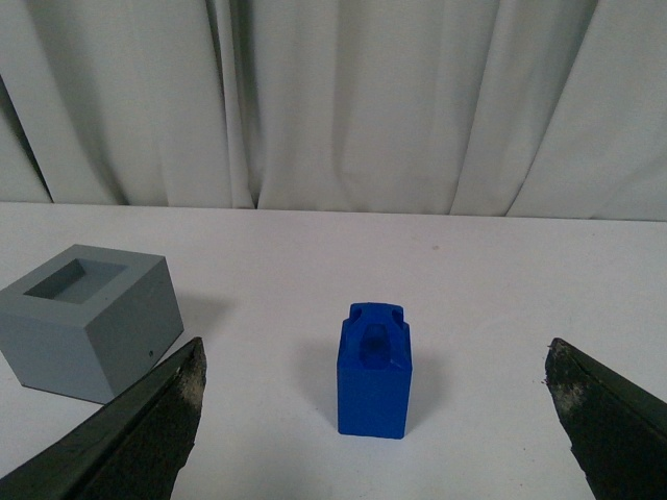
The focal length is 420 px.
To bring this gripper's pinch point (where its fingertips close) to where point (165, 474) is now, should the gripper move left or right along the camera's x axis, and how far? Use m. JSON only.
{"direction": "left", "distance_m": 0.041}

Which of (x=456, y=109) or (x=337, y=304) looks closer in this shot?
(x=337, y=304)

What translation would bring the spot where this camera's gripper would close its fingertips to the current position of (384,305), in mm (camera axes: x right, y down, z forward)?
(24, 10, 164)

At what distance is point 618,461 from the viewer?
7.7 centimetres

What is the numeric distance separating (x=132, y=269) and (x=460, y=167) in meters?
0.398

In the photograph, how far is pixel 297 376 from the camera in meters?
0.332

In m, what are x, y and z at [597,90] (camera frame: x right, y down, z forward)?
(0.281, -0.176, 0.438)

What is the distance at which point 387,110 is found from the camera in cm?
49.4

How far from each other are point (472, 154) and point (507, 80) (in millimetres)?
90

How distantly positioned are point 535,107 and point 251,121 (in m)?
0.338

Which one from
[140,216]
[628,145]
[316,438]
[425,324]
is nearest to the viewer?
[316,438]

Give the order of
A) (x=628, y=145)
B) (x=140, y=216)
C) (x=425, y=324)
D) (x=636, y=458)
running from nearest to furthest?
(x=636, y=458), (x=425, y=324), (x=628, y=145), (x=140, y=216)

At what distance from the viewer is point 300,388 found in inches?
12.72

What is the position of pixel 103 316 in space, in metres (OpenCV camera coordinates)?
(-0.156, 0.041, 0.279)

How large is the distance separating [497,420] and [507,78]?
1.147 feet

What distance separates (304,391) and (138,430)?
0.261m

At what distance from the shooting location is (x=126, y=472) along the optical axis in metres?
0.068

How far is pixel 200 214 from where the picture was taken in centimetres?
60.3

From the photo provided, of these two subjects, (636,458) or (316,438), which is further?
(316,438)

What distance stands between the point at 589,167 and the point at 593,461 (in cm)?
51.3

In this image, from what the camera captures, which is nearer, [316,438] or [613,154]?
[316,438]

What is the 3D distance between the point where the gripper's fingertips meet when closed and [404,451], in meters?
0.209

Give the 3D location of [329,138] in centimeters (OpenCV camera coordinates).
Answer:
(-0.5, -14.7, 52.1)

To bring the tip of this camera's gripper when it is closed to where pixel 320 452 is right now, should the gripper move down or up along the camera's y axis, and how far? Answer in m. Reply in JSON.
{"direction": "down", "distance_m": 0.109}

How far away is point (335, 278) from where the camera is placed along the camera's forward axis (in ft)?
1.493

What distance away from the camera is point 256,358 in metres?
0.350

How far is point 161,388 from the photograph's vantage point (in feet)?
0.256
